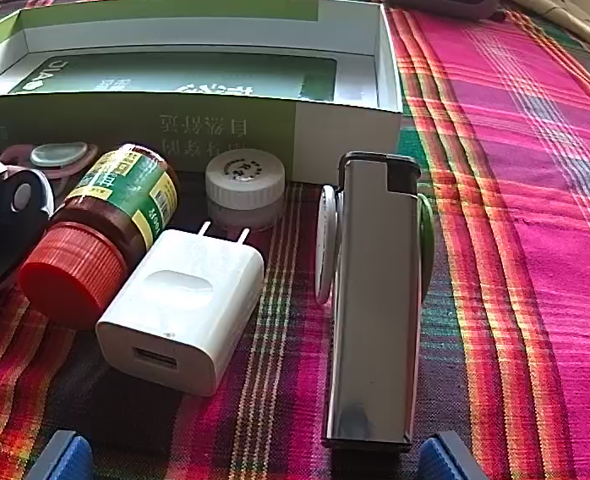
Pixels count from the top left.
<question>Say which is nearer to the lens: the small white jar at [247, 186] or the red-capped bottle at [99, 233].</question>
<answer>The red-capped bottle is nearer the lens.</answer>
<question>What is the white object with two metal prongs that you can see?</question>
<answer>It is a USB wall charger.</answer>
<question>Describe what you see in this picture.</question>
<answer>Several small items, including a bottle with a red cap, a white plug, a small lidded jar and an upright silver object, sit on a colourful plaid cloth in front of an open green and white box.</answer>
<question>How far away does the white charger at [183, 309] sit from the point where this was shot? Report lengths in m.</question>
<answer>Maybe 0.126m.</answer>
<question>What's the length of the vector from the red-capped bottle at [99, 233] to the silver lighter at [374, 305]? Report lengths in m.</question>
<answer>The distance is about 0.076m.</answer>
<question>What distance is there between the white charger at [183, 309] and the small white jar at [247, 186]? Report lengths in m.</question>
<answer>~0.056m</answer>
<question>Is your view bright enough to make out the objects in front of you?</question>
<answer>Yes, the scene is lit well enough to see the nearby objects clearly.</answer>
